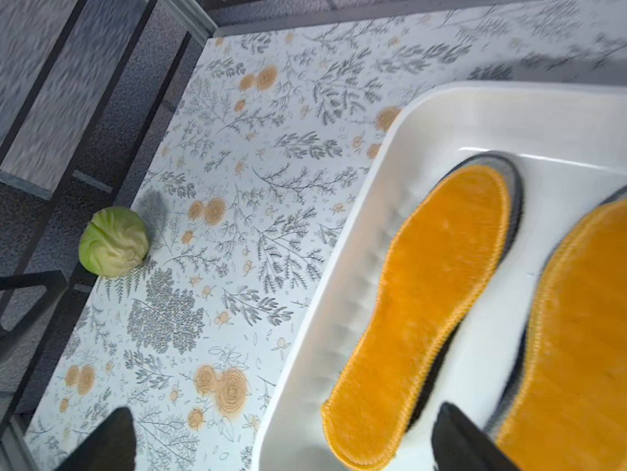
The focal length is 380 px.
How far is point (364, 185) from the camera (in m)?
0.315
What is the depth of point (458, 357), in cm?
29.6
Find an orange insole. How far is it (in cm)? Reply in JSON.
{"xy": [445, 253], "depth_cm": 29.3}
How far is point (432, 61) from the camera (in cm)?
40.6
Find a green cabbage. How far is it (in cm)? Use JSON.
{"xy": [113, 248], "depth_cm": 52.0}
